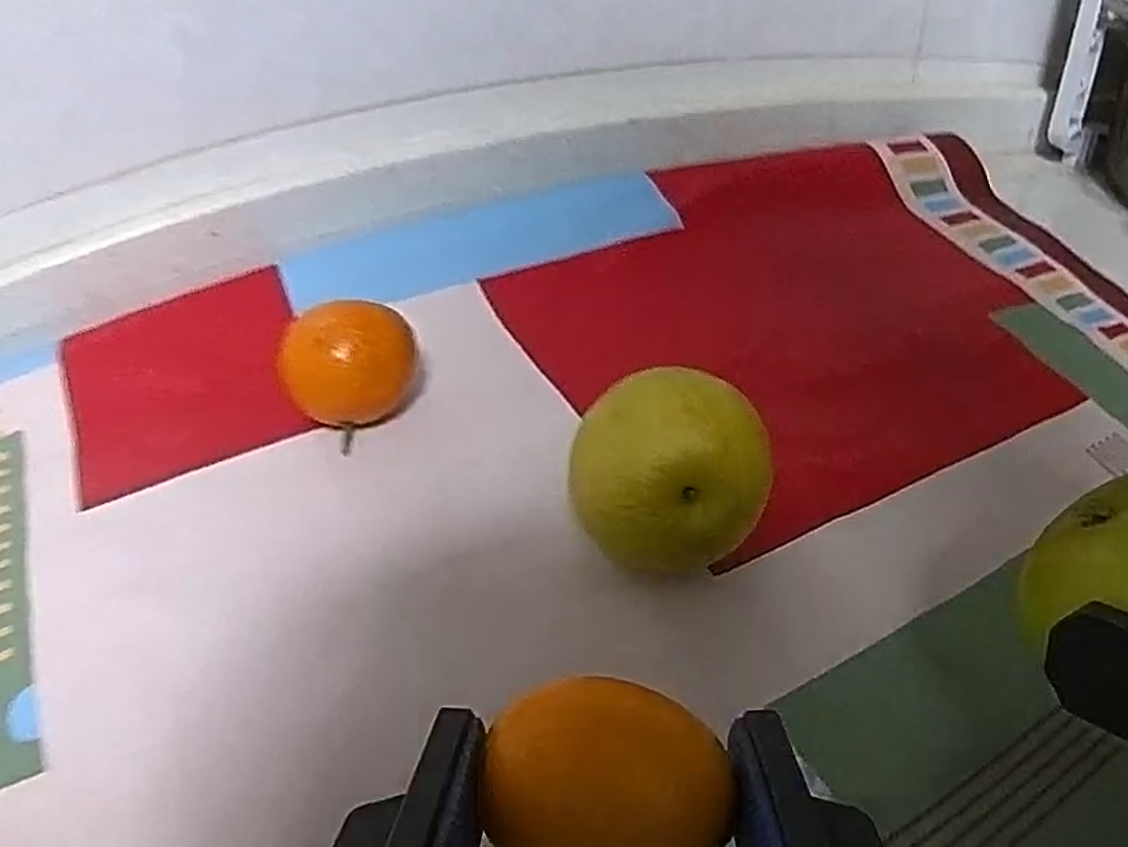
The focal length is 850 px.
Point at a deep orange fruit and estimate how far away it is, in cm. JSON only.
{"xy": [343, 354], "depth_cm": 22.8}
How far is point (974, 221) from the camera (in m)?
0.378
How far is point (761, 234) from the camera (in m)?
0.335
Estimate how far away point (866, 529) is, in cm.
23.0
